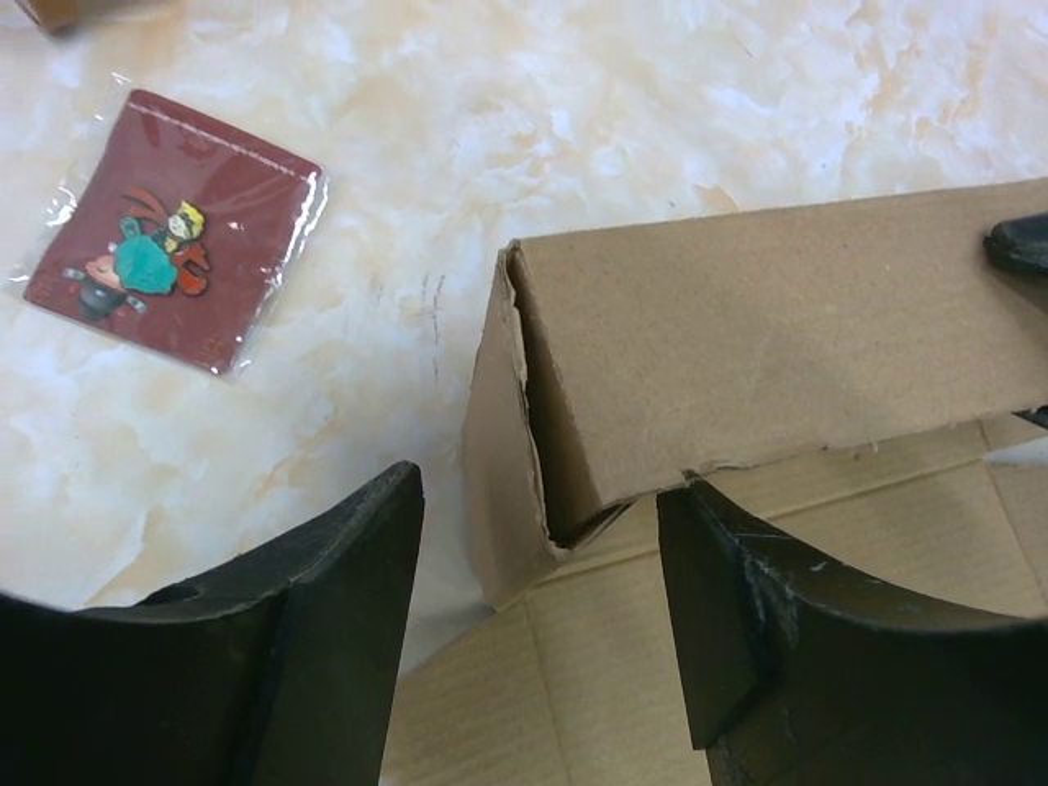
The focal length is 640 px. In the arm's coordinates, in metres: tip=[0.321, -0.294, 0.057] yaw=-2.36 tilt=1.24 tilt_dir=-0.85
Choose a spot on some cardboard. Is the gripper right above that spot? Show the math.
Cardboard: at (657, 352)
Going straight down, the gripper lands at: (536, 476)
Gap right in the picture ≈ 0.009 m
Gap up in the picture ≈ 0.008 m
Picture right, in the arm's axes = (cos(yaw), sin(yaw)) = (cos(-2.36), sin(-2.36)) = (-0.710, -0.704)
Picture up, in the arm's axes = (-sin(yaw), cos(yaw)) = (0.704, -0.710)
Move = gap right × picture right + gap up × picture up = 0.009 × (-0.710, -0.704) + 0.008 × (0.704, -0.710) = (-0.001, -0.012) m
New position = tip + move = (0.321, -0.294) + (-0.001, -0.012) = (0.320, -0.306) m
Distance to move = √((-0.001)² + (-0.012)²) = 0.012 m
Lined up (within 0.02 m)? 0.012 < 0.02, so yes
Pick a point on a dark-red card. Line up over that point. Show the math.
Dark-red card: at (187, 225)
Going straight down, the gripper lands at: (536, 476)
Gap right in the picture ≈ -0.099 m
Gap up in the picture ≈ 0.074 m
Picture right, in the arm's axes = (cos(yaw), sin(yaw)) = (cos(-2.36), sin(-2.36)) = (-0.710, -0.704)
Picture up, in the arm's axes = (-sin(yaw), cos(yaw)) = (0.704, -0.710)
Move = gap right × picture right + gap up × picture up = -0.099 × (-0.710, -0.704) + 0.074 × (0.704, -0.710) = (0.122, 0.017) m
New position = tip + move = (0.321, -0.294) + (0.122, 0.017) = (0.443, -0.277) m
Distance to move = √(0.122² + 0.017²) = 0.123 m
Lined up before moving (within 0.02 m)? 0.123 ≥ 0.02, so no
